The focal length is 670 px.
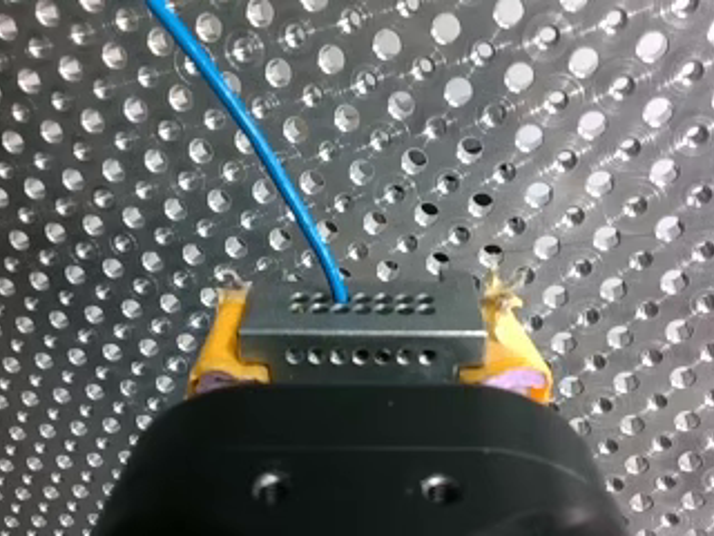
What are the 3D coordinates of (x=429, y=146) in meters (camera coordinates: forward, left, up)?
(0.239, -0.026, 0.043)

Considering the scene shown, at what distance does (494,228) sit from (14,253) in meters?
0.213

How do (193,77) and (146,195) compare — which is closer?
(193,77)

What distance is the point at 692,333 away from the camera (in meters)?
0.247

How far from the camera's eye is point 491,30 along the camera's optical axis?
21.8cm

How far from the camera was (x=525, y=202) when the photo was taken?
0.240 metres

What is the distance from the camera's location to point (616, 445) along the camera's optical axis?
27.8cm

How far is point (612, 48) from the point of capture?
212mm

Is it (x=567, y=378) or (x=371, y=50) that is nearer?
(x=371, y=50)

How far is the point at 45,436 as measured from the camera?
1.162 ft

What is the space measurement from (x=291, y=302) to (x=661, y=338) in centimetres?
18.0

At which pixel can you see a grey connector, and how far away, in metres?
[362, 324], 0.117 metres

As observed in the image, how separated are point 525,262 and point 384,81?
8.4 cm

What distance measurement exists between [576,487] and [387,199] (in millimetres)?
184

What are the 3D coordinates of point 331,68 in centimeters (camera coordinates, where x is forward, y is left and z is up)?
(23.6, 0.9, 7.0)

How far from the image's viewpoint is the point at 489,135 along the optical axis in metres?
0.232

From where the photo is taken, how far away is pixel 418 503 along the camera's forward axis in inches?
2.84

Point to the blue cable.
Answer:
(268, 157)

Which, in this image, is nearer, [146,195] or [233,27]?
[233,27]

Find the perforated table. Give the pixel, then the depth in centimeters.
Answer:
[612,168], 22.8 centimeters
